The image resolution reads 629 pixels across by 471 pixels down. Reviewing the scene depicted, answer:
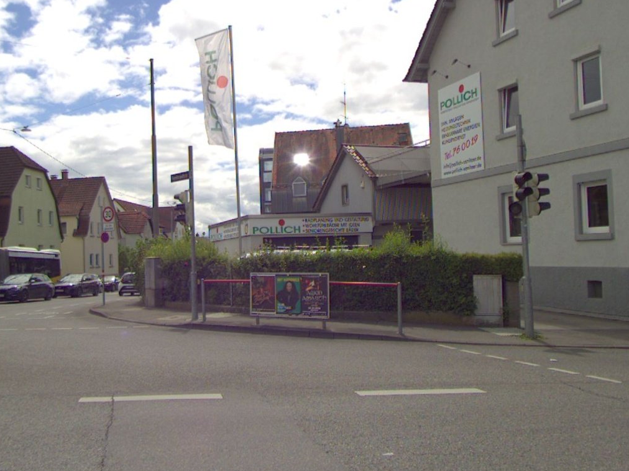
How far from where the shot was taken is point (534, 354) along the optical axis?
1003 cm

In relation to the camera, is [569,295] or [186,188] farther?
[569,295]

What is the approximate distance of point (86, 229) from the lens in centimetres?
5789

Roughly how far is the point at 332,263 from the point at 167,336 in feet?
15.5

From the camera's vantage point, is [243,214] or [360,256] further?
[243,214]

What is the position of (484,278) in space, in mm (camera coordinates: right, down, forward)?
(3655, 924, 14230)

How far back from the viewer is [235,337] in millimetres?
11533

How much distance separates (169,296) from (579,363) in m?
12.5

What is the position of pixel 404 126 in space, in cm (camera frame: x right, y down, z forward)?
(781, -939, 5661)

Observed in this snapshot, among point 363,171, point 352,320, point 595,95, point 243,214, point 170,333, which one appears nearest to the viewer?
point 170,333

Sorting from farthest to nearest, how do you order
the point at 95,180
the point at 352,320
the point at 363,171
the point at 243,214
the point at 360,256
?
the point at 95,180 → the point at 363,171 → the point at 243,214 → the point at 360,256 → the point at 352,320

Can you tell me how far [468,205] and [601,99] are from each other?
5.70 meters

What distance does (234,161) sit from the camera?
25.7 metres

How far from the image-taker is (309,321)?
13162 mm

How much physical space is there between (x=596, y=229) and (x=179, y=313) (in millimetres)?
10704

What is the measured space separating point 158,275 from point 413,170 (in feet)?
34.9

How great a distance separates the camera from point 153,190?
28.3 meters

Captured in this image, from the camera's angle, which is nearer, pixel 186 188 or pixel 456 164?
pixel 186 188

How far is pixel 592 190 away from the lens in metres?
18.6

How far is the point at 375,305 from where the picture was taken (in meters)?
14.5

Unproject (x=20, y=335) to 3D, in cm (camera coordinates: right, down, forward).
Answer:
(-579, 191, 1138)

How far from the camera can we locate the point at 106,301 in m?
21.3

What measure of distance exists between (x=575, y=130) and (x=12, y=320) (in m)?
15.5
